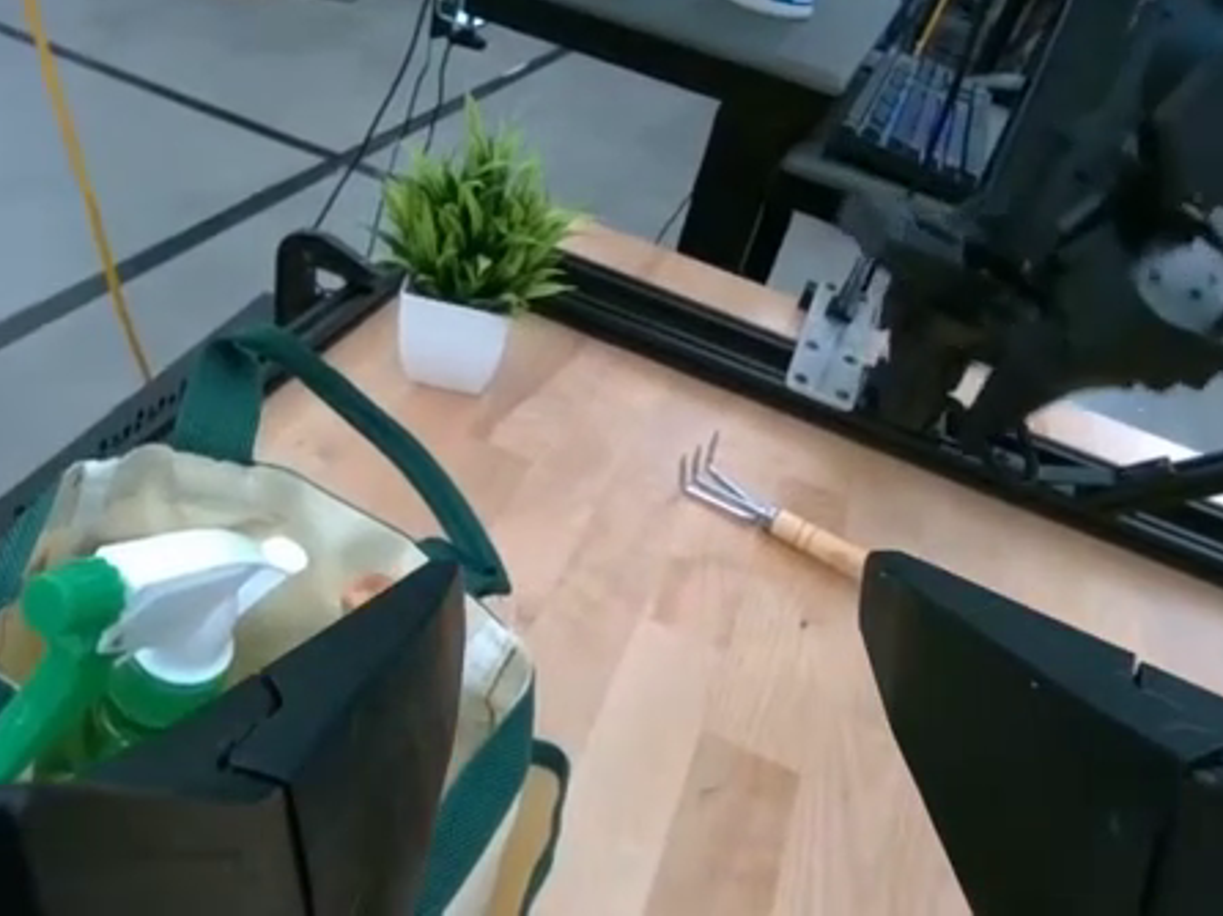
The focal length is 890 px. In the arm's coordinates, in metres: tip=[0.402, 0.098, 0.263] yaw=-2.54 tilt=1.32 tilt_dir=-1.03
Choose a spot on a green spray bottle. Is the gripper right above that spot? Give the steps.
Green spray bottle: at (138, 610)
Where the gripper would land: below the picture
Offset right in the picture: about -0.090 m
Offset up in the picture: about 0.059 m
Picture right, in the arm's axes = (cos(yaw), sin(yaw)) = (cos(-2.54), sin(-2.54)) = (-0.824, -0.566)
Picture up, in the arm's axes = (-sin(yaw), cos(yaw)) = (0.566, -0.824)
Move = offset right * picture right + offset up * picture up = -0.090 * (-0.824, -0.566) + 0.059 * (0.566, -0.824) = (0.108, 0.002) m
Target = tip + move = (0.402, 0.098) + (0.108, 0.002) = (0.510, 0.100) m
Distance to move = sqrt(0.108^2 + 0.002^2) = 0.108 m
Lined up (within 0.02 m)? 0.108 >= 0.02, so no
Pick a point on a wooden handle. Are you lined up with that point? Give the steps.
Wooden handle: at (807, 536)
Where the gripper would land: below the picture
Offset right in the picture: about 0.181 m
Offset up in the picture: about 0.311 m
Picture right, in the arm's axes = (cos(yaw), sin(yaw)) = (cos(-2.54), sin(-2.54)) = (-0.824, -0.566)
Picture up, in the arm's axes = (-sin(yaw), cos(yaw)) = (0.566, -0.824)
Move = offset right * picture right + offset up * picture up = 0.181 * (-0.824, -0.566) + 0.311 * (0.566, -0.824) = (0.027, -0.359) m
Target = tip + move = (0.402, 0.098) + (0.027, -0.359) = (0.429, -0.261) m
Distance to move = sqrt(0.027^2 + (-0.359)^2) = 0.360 m
Lined up (within 0.02 m)? 0.360 >= 0.02, so no
